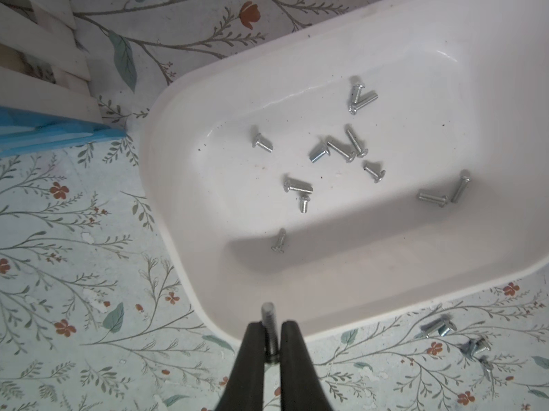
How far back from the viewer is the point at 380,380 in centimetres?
23.8

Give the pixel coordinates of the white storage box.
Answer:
(184, 199)

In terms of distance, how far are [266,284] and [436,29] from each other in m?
0.221

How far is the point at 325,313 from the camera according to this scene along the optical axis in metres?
0.157

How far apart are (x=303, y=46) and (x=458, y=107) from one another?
0.143m

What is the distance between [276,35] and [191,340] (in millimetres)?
261

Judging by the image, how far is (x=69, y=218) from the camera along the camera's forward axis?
203 millimetres

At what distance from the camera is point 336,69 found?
0.168 metres

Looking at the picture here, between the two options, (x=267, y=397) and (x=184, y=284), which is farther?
(x=267, y=397)

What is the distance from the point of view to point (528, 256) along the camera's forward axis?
141 millimetres

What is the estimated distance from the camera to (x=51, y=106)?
5.39 inches

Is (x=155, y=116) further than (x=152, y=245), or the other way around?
(x=152, y=245)

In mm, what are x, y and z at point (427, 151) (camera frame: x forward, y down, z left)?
(185, -41, -124)

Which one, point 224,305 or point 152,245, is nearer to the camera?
point 224,305

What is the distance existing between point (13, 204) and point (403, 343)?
375 millimetres

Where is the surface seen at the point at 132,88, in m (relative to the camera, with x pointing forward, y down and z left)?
(0.181, -0.085, 0.110)

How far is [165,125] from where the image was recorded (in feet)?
0.437

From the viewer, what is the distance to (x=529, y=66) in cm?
13.6
